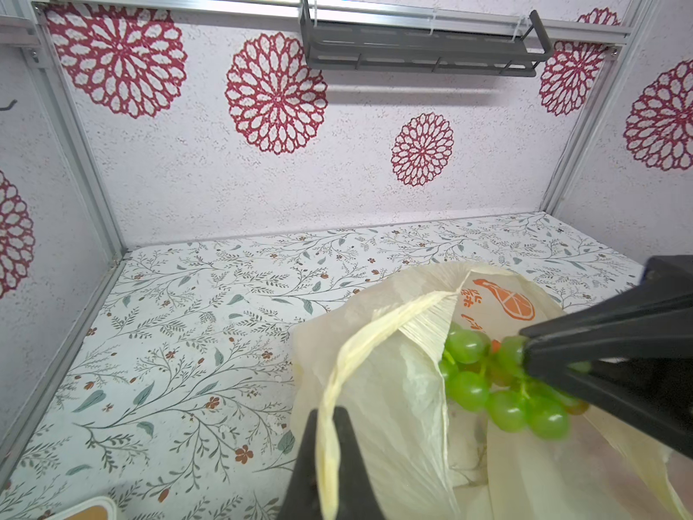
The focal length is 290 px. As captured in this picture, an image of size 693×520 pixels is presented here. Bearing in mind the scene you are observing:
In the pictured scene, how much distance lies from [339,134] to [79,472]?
645 mm

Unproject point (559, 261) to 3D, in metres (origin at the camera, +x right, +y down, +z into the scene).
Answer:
(0.457, 0.004, 0.648)

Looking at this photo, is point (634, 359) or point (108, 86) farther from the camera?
point (108, 86)

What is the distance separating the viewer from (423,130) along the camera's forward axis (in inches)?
27.71

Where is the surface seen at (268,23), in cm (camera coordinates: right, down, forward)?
(-14.0, -39.7, 50.8)

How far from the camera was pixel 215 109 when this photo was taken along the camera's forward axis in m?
0.551

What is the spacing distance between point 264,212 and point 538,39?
64.9cm

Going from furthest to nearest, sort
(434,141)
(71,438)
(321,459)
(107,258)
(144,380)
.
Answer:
(434,141) > (107,258) > (144,380) > (71,438) > (321,459)

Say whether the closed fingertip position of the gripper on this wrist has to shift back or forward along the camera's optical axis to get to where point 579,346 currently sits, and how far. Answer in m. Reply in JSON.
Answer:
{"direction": "forward", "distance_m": 0.026}

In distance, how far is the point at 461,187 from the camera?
82.1 centimetres

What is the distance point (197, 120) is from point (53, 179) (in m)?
0.252

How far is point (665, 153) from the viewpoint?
68.2 centimetres

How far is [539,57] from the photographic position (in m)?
0.578

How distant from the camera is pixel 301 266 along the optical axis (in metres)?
0.584

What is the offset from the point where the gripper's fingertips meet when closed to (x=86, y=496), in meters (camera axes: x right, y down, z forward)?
(-0.247, 0.166, 0.175)

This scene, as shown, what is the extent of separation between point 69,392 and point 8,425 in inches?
3.18

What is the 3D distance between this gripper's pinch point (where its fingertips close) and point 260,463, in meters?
0.274

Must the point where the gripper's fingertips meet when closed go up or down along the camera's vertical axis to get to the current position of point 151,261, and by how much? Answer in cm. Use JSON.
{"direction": "up", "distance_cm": 4.8}

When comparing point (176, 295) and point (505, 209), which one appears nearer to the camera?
point (176, 295)

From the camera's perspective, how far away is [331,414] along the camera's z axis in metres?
0.087

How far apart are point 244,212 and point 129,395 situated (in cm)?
41.7

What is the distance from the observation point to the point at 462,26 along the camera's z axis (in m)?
0.575

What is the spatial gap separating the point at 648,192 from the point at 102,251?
4.026 ft

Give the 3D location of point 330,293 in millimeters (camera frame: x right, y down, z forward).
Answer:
(-31, 57, 528)

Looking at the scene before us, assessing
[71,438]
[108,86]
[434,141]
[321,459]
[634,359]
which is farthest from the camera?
[434,141]

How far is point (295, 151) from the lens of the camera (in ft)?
2.098

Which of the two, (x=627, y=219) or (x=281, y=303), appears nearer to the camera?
(x=281, y=303)
